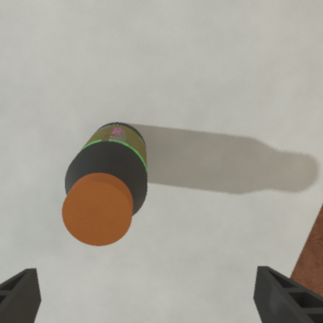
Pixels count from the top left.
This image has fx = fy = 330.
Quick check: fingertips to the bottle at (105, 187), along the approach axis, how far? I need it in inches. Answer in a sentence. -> Along where the gripper points, the separation between its tips and the bottle at (105, 187) is 1.8 in.
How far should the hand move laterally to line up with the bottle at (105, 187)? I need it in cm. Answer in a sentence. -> Relative to the jaws, the side-to-side position of the bottle at (105, 187) is 1.7 cm left.
